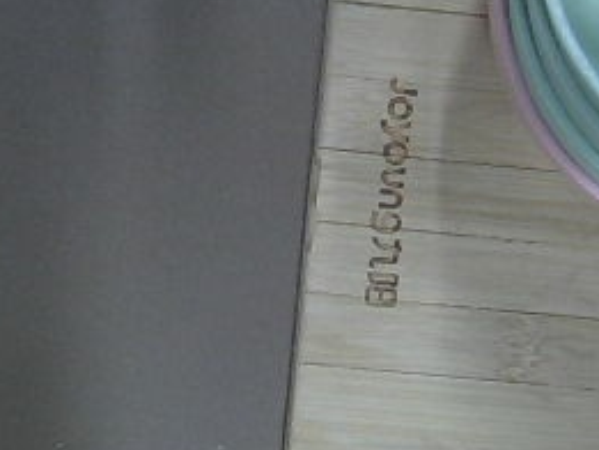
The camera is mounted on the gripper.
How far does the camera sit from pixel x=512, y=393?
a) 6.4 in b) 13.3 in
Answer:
b)
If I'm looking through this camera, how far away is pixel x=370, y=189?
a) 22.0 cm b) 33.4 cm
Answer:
b)
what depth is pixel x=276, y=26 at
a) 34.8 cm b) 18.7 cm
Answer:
a)
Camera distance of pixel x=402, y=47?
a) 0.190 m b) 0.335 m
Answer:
b)
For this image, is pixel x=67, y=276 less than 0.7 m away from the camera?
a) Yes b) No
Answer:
a)
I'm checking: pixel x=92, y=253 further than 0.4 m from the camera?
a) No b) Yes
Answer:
a)
